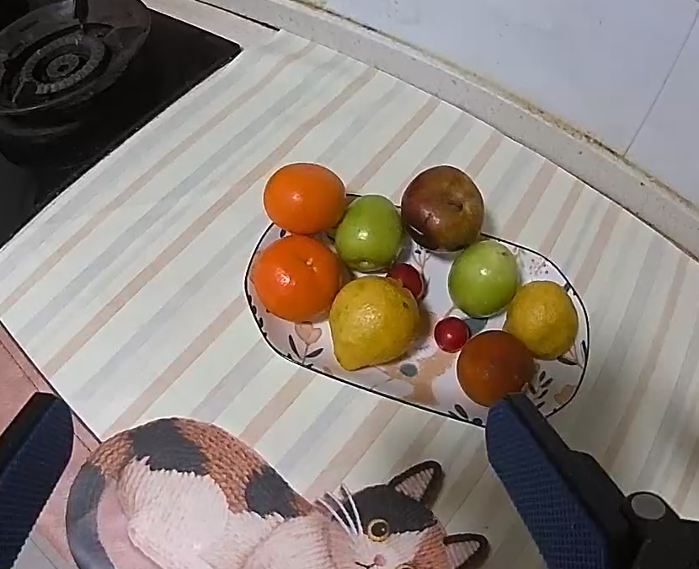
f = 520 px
Operator: In terms of distance to the camera, which is greater: pixel (220,131) or pixel (328,257)?
Robot: pixel (220,131)
Operator: Range to pixel (396,463)? Answer in centimeters. No need to be exact. Write numbers in words.
Robot: thirty-five centimetres
Operator: How far away does pixel (306,115) sit from the point where this was shot? Answer in centimeters. No need to be exact. Write numbers in words.
Robot: fifty-one centimetres
Operator: Could you tell me how far apart pixel (220,131) and pixel (648,190) really are? Answer in centimeters. No need to be exact. Write numbers in words.
Robot: forty-three centimetres
Operator: Camera distance of pixel (648,190)? Answer in centimeters. No need to be exact. Write numbers in words.
Robot: forty-four centimetres
